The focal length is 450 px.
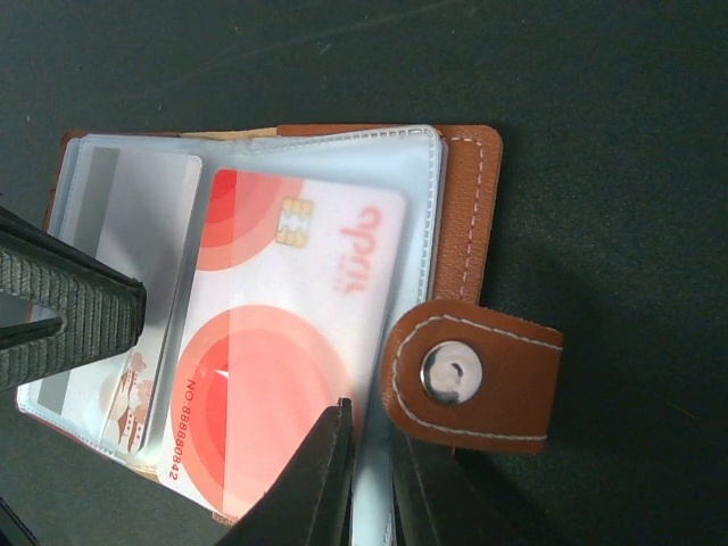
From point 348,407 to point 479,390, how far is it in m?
0.034

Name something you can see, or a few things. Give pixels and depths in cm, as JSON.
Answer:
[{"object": "grey card", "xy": [126, 251], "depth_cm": 13.1}]

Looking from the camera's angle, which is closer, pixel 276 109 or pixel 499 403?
pixel 499 403

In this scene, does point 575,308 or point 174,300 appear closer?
point 575,308

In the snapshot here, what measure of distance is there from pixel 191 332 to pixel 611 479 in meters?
0.100

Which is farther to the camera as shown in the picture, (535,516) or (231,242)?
(231,242)

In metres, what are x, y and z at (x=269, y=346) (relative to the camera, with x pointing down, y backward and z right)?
(0.017, -0.106, -0.021)

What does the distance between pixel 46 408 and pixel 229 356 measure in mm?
77

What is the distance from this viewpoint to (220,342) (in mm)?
112

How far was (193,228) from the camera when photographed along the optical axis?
0.121 metres

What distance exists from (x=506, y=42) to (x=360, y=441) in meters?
0.095

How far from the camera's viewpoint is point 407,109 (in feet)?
0.360

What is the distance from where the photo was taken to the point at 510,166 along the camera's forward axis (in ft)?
0.319

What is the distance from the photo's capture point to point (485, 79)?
0.334 ft

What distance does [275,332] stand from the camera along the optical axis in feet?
0.345

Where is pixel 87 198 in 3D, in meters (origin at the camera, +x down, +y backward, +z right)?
(-0.024, -0.141, -0.087)

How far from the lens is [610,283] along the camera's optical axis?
0.282 feet

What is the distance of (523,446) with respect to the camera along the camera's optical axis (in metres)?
0.069
